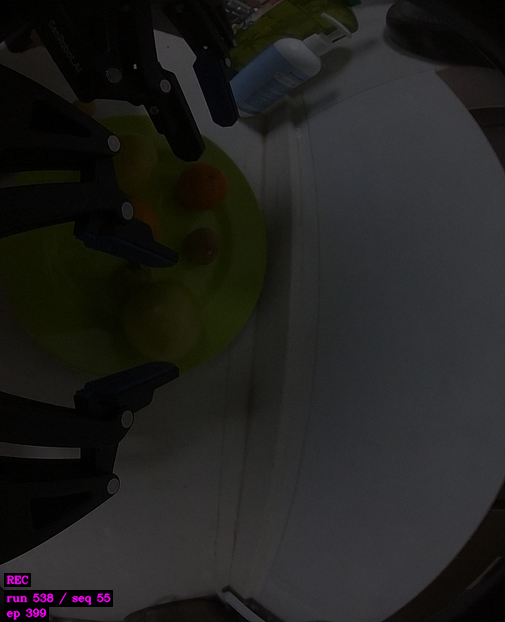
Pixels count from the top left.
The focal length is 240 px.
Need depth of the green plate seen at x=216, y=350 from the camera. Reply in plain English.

19.0 cm, roughly.

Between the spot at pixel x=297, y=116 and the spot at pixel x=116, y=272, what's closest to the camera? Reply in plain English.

That's the spot at pixel x=116, y=272.

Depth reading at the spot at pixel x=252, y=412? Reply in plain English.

23.2 cm.

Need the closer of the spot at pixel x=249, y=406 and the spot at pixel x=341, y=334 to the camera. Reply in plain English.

The spot at pixel x=341, y=334 is the nearer one.

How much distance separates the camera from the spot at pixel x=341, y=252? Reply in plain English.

I'd estimate 18.7 cm.

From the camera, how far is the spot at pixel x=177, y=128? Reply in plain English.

Estimated at 14.0 cm.

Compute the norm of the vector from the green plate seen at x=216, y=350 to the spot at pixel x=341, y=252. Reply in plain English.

I get 13.4 cm.

